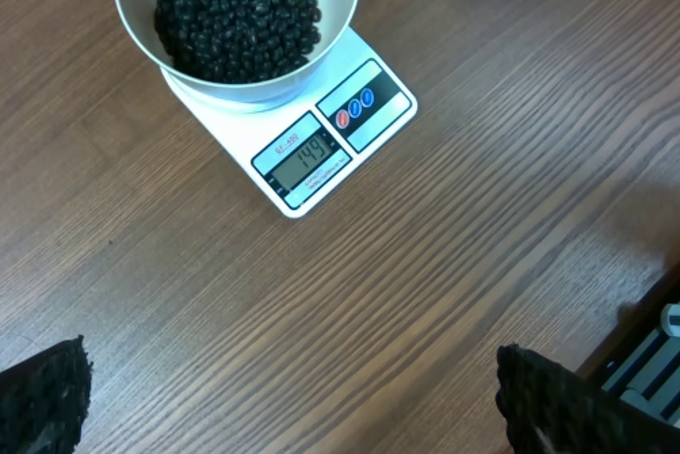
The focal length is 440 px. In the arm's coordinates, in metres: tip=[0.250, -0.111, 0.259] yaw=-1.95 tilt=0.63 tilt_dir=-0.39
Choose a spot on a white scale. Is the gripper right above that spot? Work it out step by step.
White scale: pixel (304, 142)
Going straight down, the gripper lands at: (299, 307)
Gap right in the picture ≈ 0.001 m
Gap up in the picture ≈ 0.134 m
Picture right, in the arm's axes = (cos(yaw), sin(yaw)) = (cos(-1.95), sin(-1.95)) = (-0.370, -0.929)
Picture up, in the arm's axes = (-sin(yaw), cos(yaw)) = (0.929, -0.370)
Move = gap right × picture right + gap up × picture up = 0.001 × (-0.370, -0.929) + 0.134 × (0.929, -0.370) = (0.124, -0.051) m
New position = tip + move = (0.250, -0.111) + (0.124, -0.051) = (0.374, -0.162) m
Distance to move = √(0.124² + (-0.051)²) = 0.134 m
Lined up (within 0.02 m)? 0.134 ≥ 0.02, so no
